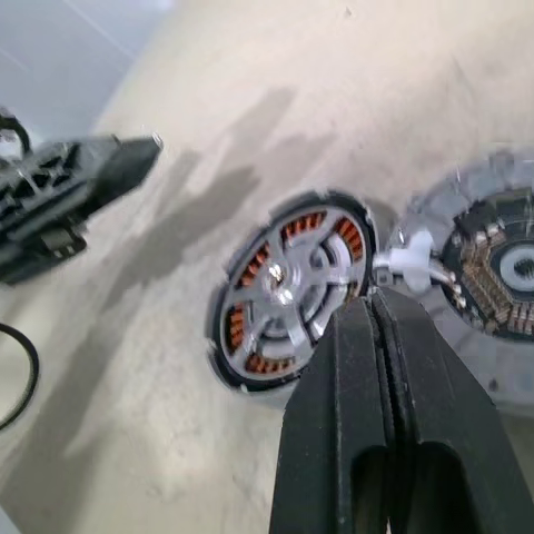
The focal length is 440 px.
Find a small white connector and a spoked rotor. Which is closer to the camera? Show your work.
Small white connector: at (408, 261), depth ≈ 12.9 cm
Spoked rotor: at (286, 289), depth ≈ 18.3 cm
Compare the depths: 12.9 < 18.3
Answer: small white connector
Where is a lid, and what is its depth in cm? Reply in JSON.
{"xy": [531, 267], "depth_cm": 11.6}
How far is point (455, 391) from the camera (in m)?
0.065
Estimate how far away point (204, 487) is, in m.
0.179
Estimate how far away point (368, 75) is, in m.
0.251
